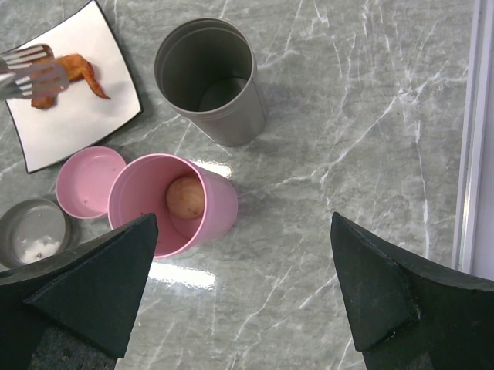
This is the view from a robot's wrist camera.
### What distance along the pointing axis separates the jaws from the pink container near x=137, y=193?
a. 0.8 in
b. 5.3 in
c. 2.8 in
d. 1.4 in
b

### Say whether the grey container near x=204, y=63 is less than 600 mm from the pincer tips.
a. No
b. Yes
b

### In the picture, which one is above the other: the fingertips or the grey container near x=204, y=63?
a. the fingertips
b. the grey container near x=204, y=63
b

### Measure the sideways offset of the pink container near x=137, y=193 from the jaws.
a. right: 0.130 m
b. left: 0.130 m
b

